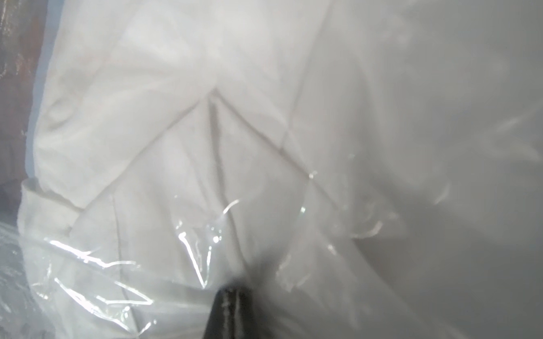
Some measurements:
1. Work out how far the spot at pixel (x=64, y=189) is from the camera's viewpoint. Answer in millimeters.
98 millimetres
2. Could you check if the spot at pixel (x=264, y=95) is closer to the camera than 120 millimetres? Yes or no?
yes
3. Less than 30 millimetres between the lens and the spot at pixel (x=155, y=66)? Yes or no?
no
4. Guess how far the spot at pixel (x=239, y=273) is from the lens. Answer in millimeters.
92 millimetres
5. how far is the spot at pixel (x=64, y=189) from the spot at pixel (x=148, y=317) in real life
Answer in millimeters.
58 millimetres
